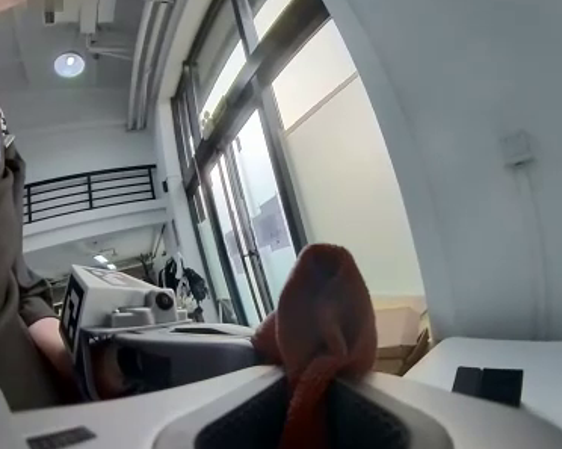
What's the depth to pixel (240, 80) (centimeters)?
184.7 centimeters
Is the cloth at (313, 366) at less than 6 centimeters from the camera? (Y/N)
N
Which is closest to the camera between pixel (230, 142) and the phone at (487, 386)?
the phone at (487, 386)
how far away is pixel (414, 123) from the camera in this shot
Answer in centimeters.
62.0 centimeters
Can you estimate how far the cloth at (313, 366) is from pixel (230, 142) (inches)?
97.9 inches
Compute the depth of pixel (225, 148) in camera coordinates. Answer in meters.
2.399 meters
